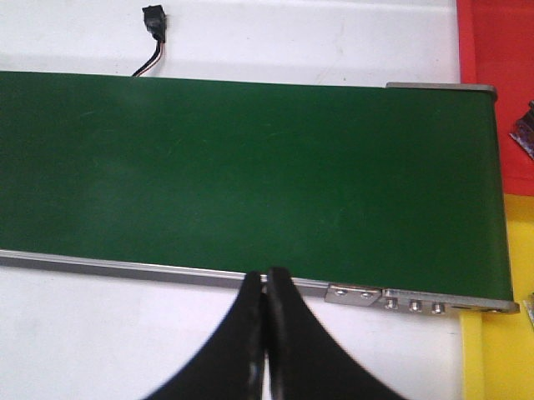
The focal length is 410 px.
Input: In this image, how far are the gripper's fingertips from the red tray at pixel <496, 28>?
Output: 412 millimeters from the fingertips.
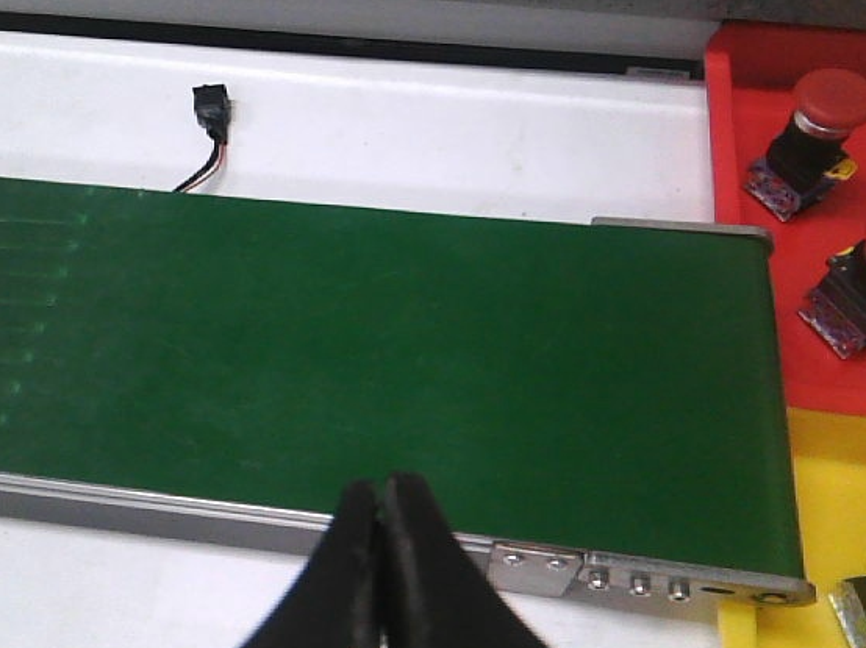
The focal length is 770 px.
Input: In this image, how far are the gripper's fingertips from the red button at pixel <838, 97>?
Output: 358 millimeters from the fingertips.
